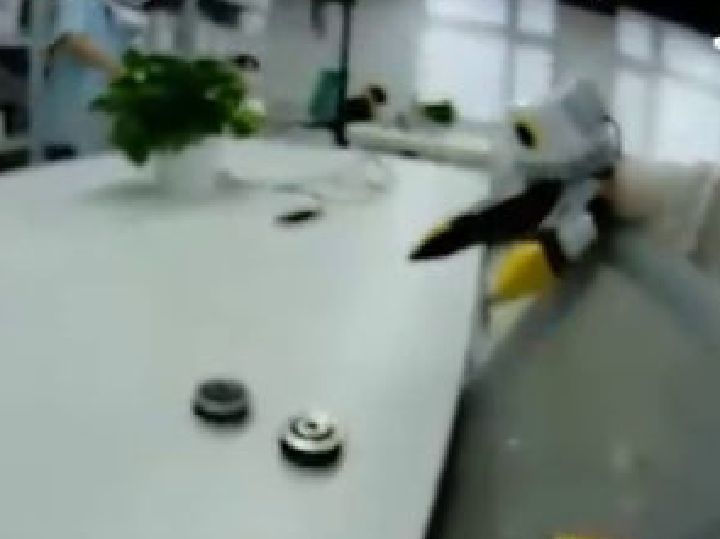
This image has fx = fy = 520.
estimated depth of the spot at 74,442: 0.3 metres
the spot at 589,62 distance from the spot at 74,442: 5.7 metres
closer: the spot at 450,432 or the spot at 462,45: the spot at 450,432
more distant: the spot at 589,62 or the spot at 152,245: the spot at 589,62
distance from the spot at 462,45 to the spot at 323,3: 3.3 metres
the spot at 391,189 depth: 1.4 metres
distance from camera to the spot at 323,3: 2.3 metres
